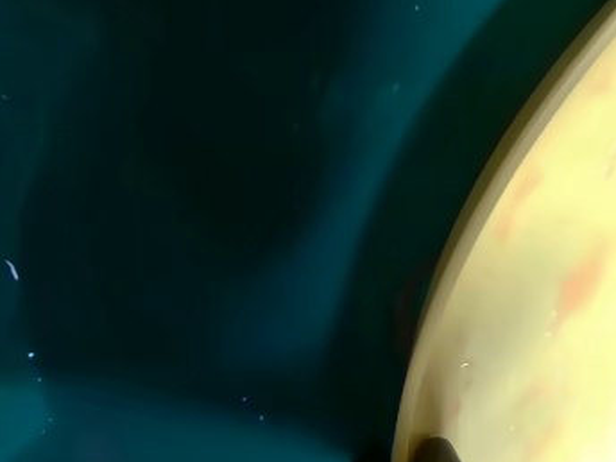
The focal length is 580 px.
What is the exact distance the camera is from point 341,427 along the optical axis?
0.09 metres

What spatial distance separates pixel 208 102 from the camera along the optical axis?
0.249 feet

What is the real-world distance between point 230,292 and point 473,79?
4.5 cm

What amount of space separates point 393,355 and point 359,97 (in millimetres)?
40

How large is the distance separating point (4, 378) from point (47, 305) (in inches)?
0.56

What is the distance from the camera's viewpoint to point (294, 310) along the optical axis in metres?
0.09

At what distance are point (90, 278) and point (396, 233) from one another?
42 mm

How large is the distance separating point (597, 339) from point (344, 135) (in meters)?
0.05

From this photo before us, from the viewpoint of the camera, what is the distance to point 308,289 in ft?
0.28

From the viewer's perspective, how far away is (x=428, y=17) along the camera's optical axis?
71mm

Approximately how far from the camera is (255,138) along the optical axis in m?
0.08

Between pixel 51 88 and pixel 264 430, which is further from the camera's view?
pixel 264 430

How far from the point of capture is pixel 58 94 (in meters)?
0.07

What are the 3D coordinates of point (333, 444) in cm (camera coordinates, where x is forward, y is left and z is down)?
(9.6, -0.4, 3.6)

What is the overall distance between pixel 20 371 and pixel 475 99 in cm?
7.5

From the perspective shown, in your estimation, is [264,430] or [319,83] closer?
[319,83]

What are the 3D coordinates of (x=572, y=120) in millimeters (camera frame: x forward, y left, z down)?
(76, -36, -15)

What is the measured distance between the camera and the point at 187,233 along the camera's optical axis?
3.24 inches

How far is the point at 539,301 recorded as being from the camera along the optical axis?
3.33 inches

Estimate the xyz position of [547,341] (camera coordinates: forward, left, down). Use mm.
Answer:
(87, -38, 17)
